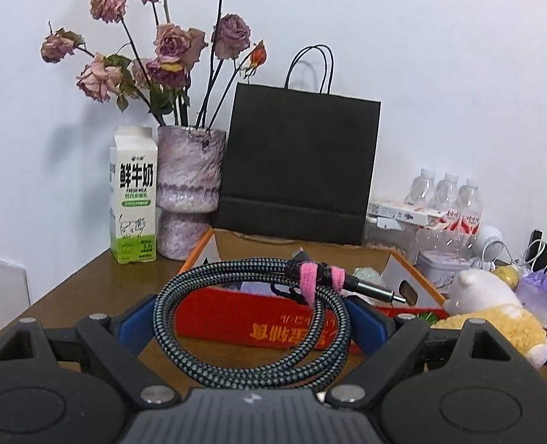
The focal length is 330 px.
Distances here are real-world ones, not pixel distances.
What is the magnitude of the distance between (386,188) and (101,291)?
0.572 m

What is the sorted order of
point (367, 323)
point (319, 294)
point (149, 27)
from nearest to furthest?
point (367, 323)
point (319, 294)
point (149, 27)

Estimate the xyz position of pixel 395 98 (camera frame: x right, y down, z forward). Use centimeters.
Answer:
(26.0, -25.7, 61.6)

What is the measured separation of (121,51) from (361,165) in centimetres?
55.9

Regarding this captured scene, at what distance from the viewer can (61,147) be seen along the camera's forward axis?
0.634 meters

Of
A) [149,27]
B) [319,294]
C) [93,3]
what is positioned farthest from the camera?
[149,27]

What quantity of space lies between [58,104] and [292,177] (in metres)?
0.578

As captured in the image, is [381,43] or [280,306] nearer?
[280,306]

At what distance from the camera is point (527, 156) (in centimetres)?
63.5

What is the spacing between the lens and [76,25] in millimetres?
564

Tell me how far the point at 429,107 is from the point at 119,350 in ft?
2.365

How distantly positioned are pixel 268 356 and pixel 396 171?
48.4 cm

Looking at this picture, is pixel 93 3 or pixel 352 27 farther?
pixel 352 27

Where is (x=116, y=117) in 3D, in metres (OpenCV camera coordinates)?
(-0.339, -0.228, 0.623)

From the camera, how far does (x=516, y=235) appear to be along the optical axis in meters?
0.685

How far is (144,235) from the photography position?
0.533m

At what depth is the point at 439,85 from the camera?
1.985ft

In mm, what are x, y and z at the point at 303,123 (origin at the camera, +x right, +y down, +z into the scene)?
(51, -165, 528)

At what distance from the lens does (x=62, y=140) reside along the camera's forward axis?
630mm

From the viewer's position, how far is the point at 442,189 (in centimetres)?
64.7

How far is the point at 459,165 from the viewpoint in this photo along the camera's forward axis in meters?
0.646

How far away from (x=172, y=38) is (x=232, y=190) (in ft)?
0.886

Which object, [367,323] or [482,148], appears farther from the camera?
[482,148]
